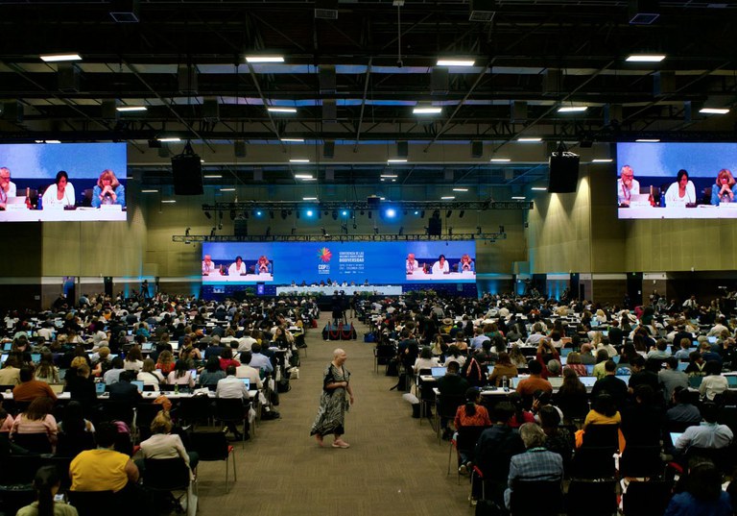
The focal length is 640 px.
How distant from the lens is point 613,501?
460 centimetres

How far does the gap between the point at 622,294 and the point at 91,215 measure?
21957 mm

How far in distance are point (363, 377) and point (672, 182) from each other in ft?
29.3

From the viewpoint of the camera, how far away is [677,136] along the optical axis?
58.3ft

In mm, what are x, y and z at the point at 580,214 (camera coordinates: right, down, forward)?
(9731, -1986, 29500)

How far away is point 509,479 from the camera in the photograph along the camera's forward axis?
4.58 m

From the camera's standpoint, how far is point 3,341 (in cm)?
1389

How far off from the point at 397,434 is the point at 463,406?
286cm

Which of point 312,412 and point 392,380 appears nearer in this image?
point 312,412

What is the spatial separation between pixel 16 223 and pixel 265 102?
12.8 meters

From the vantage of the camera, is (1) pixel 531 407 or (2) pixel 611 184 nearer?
(1) pixel 531 407

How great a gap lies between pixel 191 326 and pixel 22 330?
4.18 metres

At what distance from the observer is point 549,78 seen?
16.2 m

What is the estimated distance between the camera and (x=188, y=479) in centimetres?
546

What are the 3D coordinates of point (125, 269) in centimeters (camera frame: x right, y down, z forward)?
(-1283, 61, 3384)

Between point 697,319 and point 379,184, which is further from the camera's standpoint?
point 379,184

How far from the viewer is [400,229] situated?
4003 centimetres

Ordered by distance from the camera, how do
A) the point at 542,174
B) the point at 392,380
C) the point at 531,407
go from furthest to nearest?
the point at 542,174, the point at 392,380, the point at 531,407

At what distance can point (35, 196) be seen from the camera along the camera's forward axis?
15406 millimetres

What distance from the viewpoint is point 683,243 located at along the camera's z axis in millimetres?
25125

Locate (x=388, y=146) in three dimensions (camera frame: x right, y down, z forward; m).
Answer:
(0.86, -4.89, 28.20)

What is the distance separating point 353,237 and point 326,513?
33615 millimetres

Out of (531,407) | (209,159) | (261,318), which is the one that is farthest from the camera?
(209,159)
